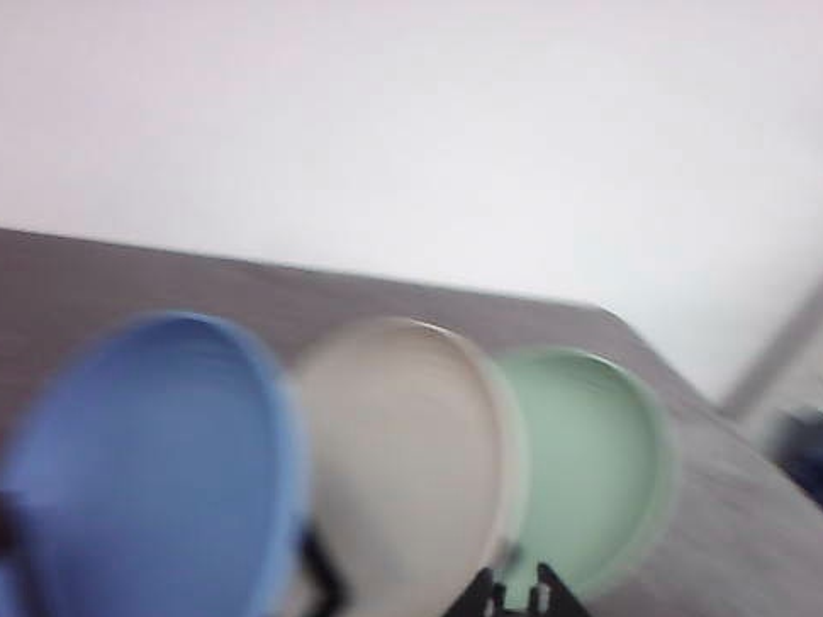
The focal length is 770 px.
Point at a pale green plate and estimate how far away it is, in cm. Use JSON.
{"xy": [596, 516], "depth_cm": 56.1}
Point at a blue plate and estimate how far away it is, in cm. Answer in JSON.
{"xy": [150, 475], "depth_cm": 39.7}
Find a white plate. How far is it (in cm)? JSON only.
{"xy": [411, 416], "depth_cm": 48.1}
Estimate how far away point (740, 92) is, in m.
1.078
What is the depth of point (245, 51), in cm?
67.0
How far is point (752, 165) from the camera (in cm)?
121.2
